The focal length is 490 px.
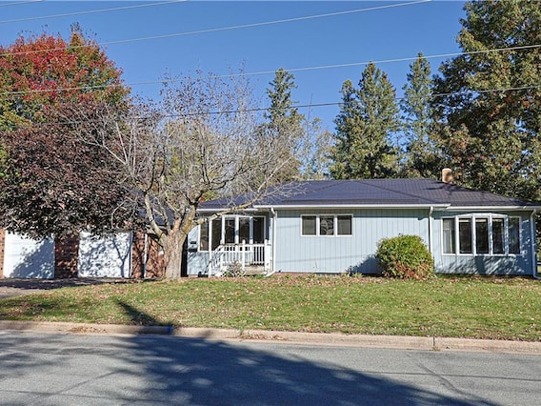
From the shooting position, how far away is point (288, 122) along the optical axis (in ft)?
79.5

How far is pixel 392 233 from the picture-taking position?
767 inches

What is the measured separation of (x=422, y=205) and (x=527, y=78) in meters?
10.8

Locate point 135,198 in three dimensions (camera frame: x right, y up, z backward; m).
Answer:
(-4.36, 0.14, -15.94)

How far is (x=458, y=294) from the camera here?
43.3 ft

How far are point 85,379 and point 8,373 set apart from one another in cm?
118

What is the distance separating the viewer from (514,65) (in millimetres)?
25922

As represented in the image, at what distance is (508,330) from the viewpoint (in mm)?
8974

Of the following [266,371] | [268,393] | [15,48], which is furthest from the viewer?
[15,48]

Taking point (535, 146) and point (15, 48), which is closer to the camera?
point (535, 146)

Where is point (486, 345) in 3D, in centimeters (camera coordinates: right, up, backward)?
(363, -240, -825)

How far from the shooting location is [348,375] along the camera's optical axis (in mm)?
6393

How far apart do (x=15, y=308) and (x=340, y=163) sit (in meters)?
34.0

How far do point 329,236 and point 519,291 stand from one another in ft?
25.3

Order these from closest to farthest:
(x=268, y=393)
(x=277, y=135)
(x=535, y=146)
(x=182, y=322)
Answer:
(x=268, y=393) < (x=182, y=322) < (x=277, y=135) < (x=535, y=146)

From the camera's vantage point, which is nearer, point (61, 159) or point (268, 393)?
point (268, 393)

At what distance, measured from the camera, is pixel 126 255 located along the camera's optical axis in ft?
73.0

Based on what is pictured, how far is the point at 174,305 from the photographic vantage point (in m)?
11.7

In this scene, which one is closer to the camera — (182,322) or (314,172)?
(182,322)

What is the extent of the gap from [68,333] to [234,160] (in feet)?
25.5

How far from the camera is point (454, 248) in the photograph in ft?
65.6

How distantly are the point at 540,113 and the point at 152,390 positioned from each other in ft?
86.8

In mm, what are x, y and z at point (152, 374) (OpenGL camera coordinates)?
(-1530, -2224, -6414)
